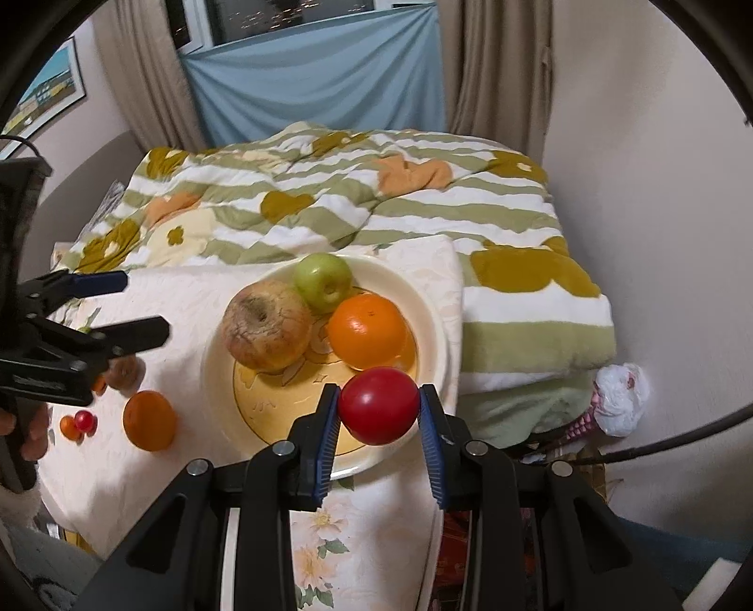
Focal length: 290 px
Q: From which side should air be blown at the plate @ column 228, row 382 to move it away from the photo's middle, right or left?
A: right
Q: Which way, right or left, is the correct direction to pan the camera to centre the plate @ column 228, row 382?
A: left
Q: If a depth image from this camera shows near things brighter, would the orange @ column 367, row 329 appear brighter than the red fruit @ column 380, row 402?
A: no
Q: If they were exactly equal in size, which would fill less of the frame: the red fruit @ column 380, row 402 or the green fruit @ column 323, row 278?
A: the green fruit
